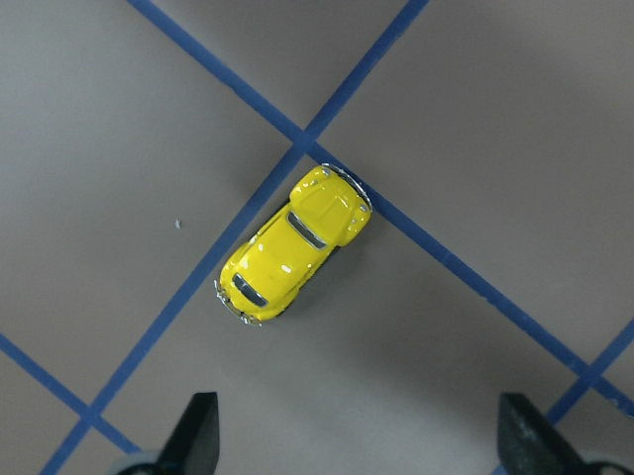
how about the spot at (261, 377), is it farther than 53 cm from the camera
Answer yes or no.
no

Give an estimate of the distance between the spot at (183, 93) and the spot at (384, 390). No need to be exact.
24 cm

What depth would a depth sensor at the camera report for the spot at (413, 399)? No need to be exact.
31 cm

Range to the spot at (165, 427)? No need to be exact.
32 cm

